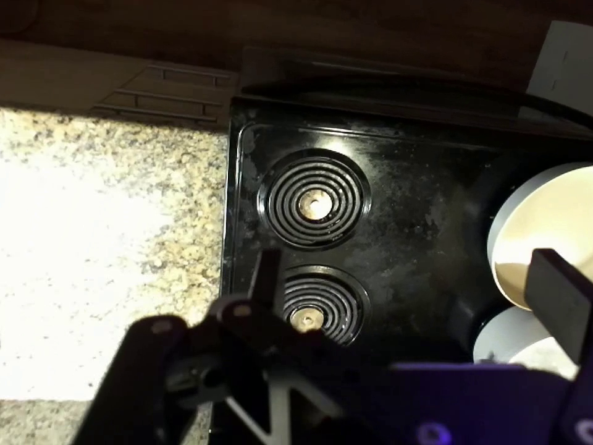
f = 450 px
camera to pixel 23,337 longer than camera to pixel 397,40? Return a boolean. false
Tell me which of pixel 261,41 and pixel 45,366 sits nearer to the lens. pixel 45,366
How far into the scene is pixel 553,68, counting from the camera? 1.534 meters
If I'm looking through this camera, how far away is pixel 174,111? 0.810 meters
